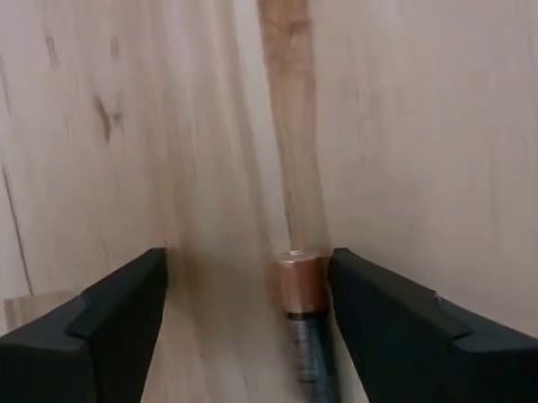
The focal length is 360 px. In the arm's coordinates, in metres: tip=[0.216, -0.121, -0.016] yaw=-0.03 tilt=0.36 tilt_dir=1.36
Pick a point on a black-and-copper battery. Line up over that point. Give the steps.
Black-and-copper battery: at (302, 275)
Where the gripper would land: (252, 267)
Gap right in the image ≈ 0.013 m
Gap up in the image ≈ -0.001 m
Image right, in the arm's axes = (cos(yaw), sin(yaw)) = (cos(-0.03), sin(-0.03)) = (1.000, -0.030)
Image up, in the arm's axes = (-sin(yaw), cos(yaw)) = (0.030, 1.000)
Move = gap right · image right + gap up · image up = 0.013 · (1.000, -0.030) + (-0.001) · (0.030, 1.000) = (0.013, -0.001) m
Target = tip + move = (0.216, -0.121) + (0.013, -0.001) = (0.229, -0.122) m
Distance to move = √(0.013² + (-0.001)²) = 0.013 m
Lined up already (within 0.02 m)? 0.013 < 0.02, so yes
